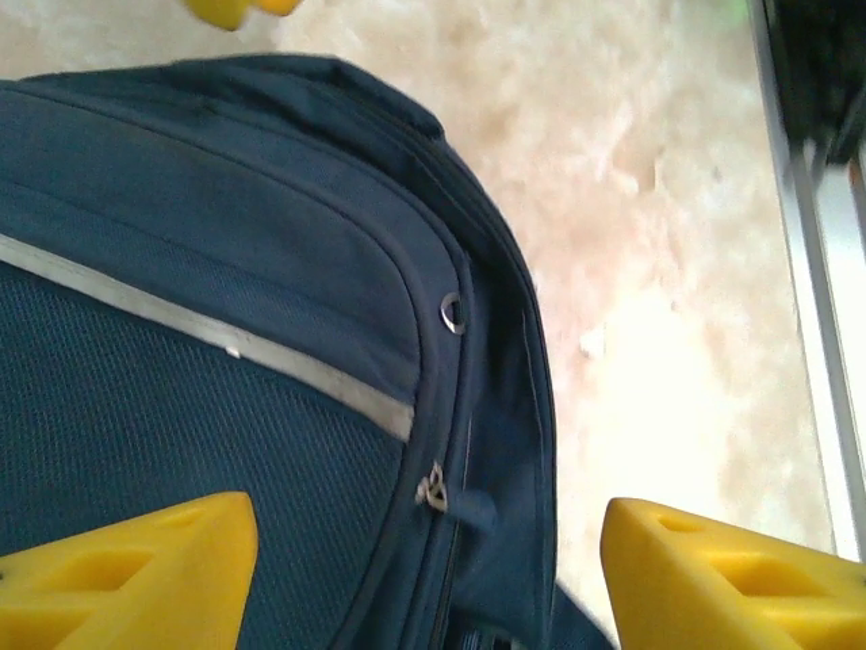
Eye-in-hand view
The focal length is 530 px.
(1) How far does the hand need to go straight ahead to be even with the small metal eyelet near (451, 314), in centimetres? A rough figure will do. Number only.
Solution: 10
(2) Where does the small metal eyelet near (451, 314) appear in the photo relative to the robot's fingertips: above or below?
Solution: above
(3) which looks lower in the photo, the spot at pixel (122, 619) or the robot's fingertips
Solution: the spot at pixel (122, 619)
